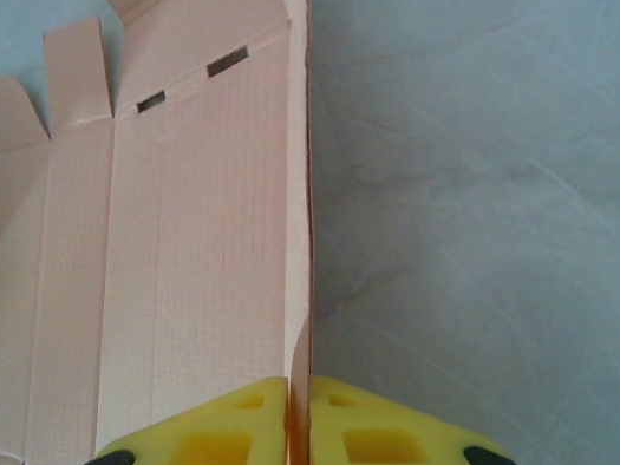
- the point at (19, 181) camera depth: 210 millimetres
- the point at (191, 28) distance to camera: 167 millimetres
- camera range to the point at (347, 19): 155 millimetres
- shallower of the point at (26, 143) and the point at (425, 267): The point at (425, 267)
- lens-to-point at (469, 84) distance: 136 millimetres
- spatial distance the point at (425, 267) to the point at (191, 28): 119 millimetres
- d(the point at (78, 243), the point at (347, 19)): 134 millimetres
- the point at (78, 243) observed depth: 184 millimetres
